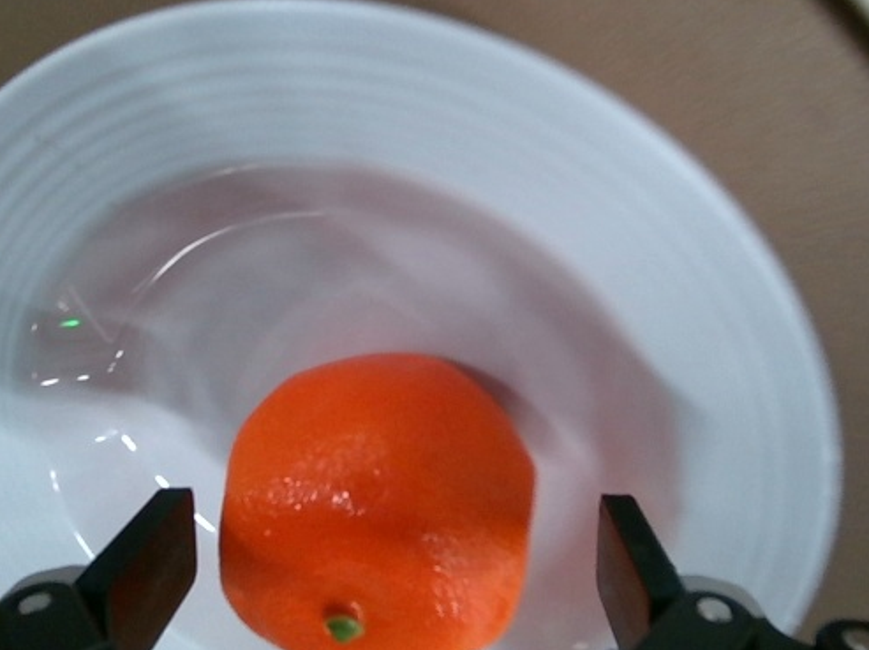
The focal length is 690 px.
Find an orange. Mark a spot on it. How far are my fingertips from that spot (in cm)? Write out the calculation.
Where the fingertips would meet: at (398, 531), depth ~ 16.4 cm
Orange: at (378, 499), depth ~ 13.2 cm
Forward = object depth - fingertip depth = 13.2 - 16.4 = -3.2 cm
Right of the fingertips ~ -0.2 cm
Down from the fingertips ~ -1.9 cm
Distance = sqrt(forward**2 + right**2 + down**2) = sqrt((-3.2)**2 + (-0.2)**2 + (-1.9)**2) = 3.7 cm
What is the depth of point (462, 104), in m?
0.131
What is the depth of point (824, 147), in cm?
13.9
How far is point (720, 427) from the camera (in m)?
0.143
